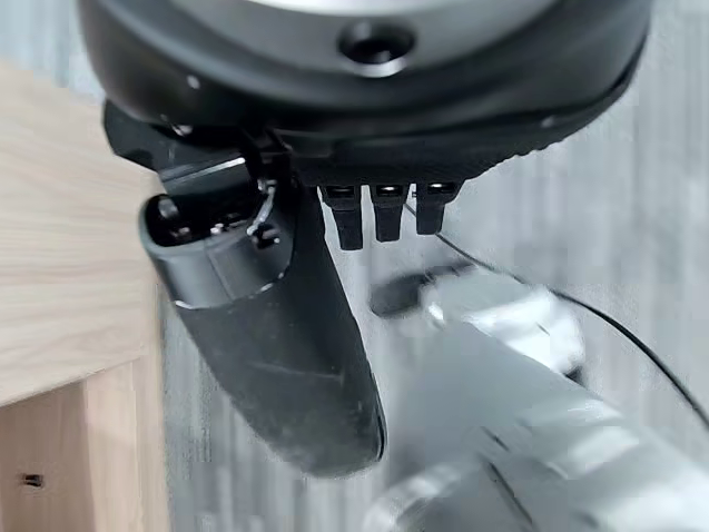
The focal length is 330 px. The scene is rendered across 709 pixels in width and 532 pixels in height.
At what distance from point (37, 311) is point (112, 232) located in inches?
5.76

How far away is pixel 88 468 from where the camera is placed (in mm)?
543

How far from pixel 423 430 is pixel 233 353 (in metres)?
0.195

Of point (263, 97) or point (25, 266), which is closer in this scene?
point (263, 97)

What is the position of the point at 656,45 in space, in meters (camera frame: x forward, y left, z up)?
(0.481, -0.433, 0.317)

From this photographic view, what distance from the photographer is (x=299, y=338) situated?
0.066m

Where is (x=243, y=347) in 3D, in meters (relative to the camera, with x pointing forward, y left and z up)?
(0.063, 0.021, -0.016)

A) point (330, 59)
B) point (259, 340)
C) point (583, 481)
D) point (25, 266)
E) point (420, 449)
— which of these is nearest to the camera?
point (330, 59)

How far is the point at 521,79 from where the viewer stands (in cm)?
4.1

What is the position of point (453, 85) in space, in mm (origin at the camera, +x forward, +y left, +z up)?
(41, -12, 21)

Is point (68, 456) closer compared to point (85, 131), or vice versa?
point (85, 131)

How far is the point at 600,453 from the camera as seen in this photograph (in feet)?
0.496

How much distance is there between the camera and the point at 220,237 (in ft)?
0.175

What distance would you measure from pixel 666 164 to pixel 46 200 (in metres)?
0.823

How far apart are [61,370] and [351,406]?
500mm

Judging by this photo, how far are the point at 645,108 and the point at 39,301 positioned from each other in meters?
0.837

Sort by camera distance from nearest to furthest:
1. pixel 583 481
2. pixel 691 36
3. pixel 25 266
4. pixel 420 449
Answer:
pixel 583 481, pixel 420 449, pixel 25 266, pixel 691 36

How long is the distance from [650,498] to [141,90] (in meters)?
0.207

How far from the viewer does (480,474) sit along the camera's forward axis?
166mm

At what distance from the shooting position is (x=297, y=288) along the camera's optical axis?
62 mm

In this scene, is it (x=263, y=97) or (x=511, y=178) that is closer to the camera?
(x=263, y=97)

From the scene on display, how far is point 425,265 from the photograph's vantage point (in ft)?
1.736

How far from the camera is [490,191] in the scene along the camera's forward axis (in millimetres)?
515
